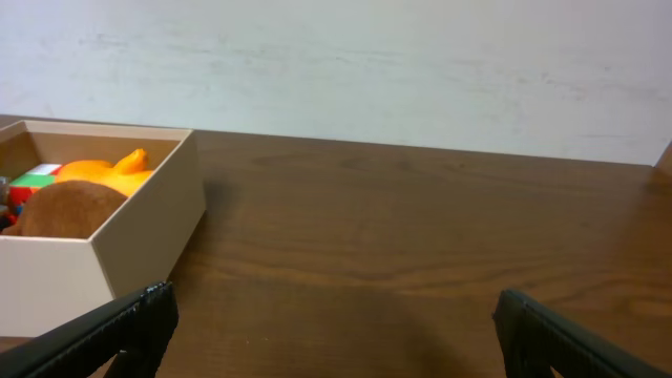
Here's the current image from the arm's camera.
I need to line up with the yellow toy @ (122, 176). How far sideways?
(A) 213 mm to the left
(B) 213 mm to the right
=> A
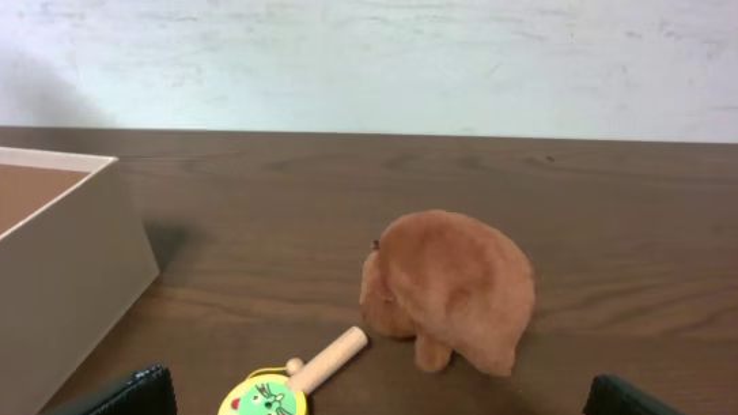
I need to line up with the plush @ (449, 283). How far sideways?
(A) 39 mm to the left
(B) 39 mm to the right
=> B
